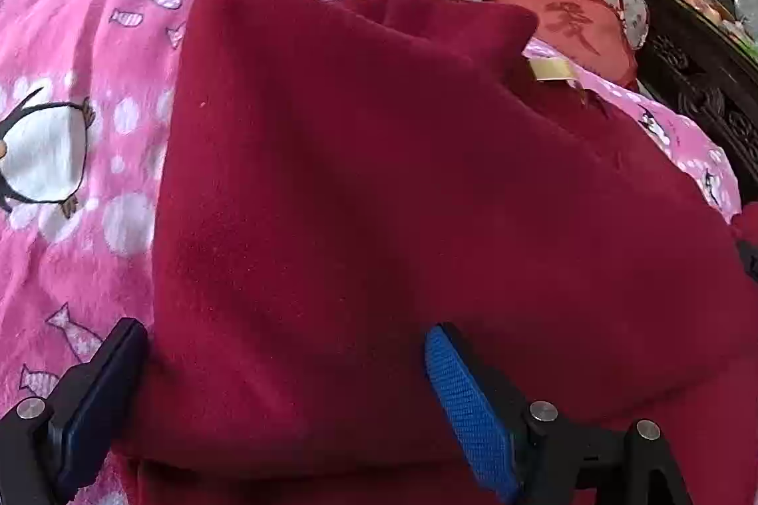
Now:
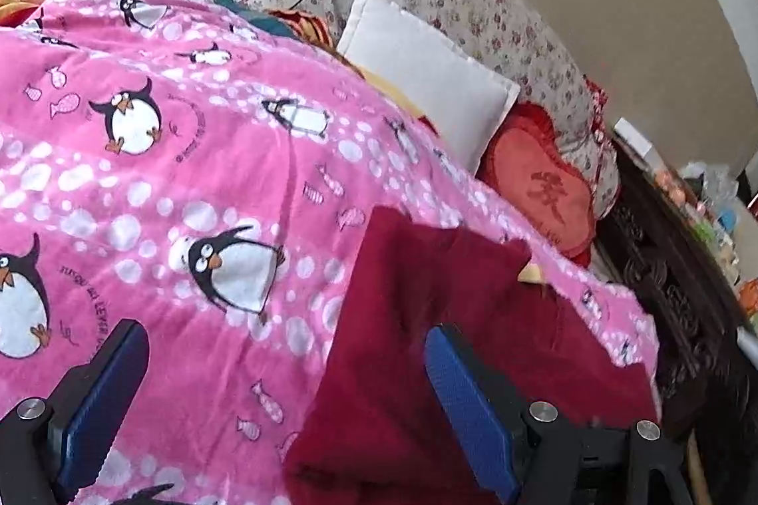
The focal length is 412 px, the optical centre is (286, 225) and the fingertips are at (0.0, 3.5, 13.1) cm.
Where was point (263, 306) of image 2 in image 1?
[74, 191]
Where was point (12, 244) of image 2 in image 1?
out of view
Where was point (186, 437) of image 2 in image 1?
out of view
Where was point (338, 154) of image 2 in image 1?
out of view
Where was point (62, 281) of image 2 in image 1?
out of view
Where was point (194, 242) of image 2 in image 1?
out of view
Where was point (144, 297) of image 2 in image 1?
out of view
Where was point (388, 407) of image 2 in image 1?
[277, 336]
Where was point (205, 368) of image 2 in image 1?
out of view
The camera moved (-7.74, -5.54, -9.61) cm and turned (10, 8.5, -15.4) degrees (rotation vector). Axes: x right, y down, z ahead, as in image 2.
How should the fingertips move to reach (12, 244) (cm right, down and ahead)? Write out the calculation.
Match in image 1: out of view, so can't triangulate
Depth by eye ≈ 15.2 cm
Right of the camera ≈ -12.0 cm
Down from the camera ≈ 0.8 cm
From the fingertips = (right, down, depth) − fingertips = (-12.0, 0.8, 15.2) − (0.0, 3.5, 13.1) = (-12.0, -2.7, 2.1) cm
If I closed now, would that point be between the fingertips? no
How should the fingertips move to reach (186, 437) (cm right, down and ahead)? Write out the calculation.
Match in image 1: out of view, so can't triangulate
Depth by eye ≈ 15.3 cm
Right of the camera ≈ -4.2 cm
Down from the camera ≈ 8.9 cm
From the fingertips = (right, down, depth) − fingertips = (-4.2, 8.9, 15.3) − (0.0, 3.5, 13.1) = (-4.2, 5.4, 2.2) cm
If I closed now, would that point be between the fingertips? no
